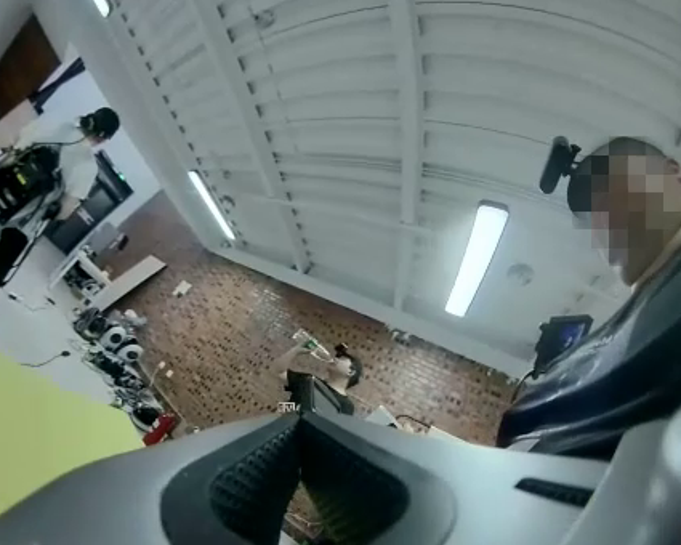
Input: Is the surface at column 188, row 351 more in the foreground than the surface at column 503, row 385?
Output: no
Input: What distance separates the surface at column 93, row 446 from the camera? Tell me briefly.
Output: Roughly 0.3 m.
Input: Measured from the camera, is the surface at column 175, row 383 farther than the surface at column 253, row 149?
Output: yes
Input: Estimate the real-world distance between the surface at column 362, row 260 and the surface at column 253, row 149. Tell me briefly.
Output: Approximately 1.8 m.
